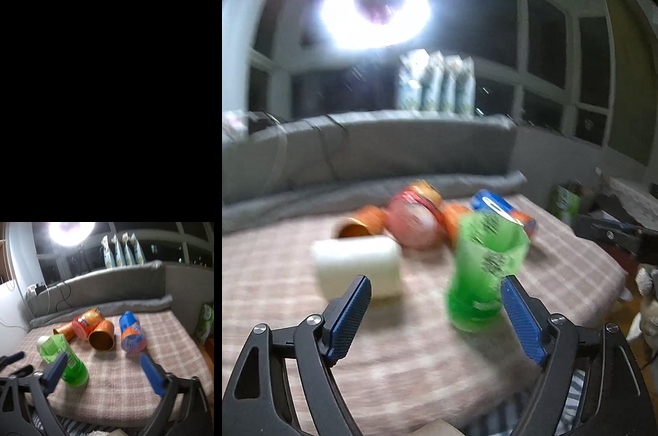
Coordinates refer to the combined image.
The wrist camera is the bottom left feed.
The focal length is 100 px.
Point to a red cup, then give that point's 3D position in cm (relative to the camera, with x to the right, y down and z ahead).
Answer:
(86,324), at (-6.2, -1.5, 30.8)

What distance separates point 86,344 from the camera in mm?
335

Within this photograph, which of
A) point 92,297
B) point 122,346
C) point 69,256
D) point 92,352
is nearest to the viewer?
point 122,346

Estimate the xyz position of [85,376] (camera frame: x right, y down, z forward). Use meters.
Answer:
(-0.046, 0.106, 0.207)

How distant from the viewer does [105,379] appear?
0.21m

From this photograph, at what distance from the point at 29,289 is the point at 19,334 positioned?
12.00 inches

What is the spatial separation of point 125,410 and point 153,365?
0.433ft

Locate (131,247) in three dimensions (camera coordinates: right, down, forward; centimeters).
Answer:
(15.6, -48.9, 44.9)

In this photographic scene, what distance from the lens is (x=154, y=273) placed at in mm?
361

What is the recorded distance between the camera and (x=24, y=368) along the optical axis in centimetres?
11.6

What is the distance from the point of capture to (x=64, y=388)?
0.20 metres

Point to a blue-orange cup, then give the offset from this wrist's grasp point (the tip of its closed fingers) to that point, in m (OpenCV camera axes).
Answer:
(131, 332), offset (0.061, -0.025, 0.102)

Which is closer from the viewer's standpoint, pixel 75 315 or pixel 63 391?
pixel 63 391

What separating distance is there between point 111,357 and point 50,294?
0.47 metres

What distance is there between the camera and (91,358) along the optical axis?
27.8cm

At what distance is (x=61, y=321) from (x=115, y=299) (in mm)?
311

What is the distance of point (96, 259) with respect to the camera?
99.2 centimetres

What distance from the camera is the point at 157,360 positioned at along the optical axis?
217 mm

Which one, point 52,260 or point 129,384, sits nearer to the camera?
point 129,384
